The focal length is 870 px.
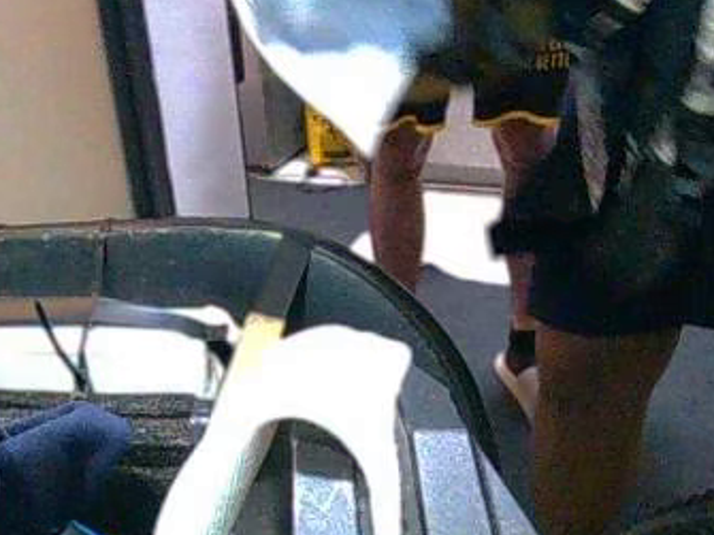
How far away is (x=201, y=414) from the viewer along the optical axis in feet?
1.241

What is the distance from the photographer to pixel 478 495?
82 millimetres

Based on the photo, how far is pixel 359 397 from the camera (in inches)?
3.46

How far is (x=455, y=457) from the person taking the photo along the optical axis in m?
0.085

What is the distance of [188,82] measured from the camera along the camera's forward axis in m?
1.136

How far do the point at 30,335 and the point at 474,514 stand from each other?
1.179 feet

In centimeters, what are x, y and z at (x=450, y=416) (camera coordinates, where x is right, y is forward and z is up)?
(0.9, 8.9, -1.5)

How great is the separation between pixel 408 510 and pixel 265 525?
13 millimetres

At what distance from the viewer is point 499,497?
82 millimetres

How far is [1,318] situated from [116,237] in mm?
69

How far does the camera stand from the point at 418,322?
417 millimetres

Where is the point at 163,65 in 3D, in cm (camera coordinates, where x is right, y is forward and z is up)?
(-25.0, 109.1, 26.1)

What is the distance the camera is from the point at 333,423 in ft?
0.272

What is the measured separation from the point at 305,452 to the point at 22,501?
0.217 meters

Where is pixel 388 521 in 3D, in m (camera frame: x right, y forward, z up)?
(0.003, 0.078, -0.023)

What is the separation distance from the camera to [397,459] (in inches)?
3.28
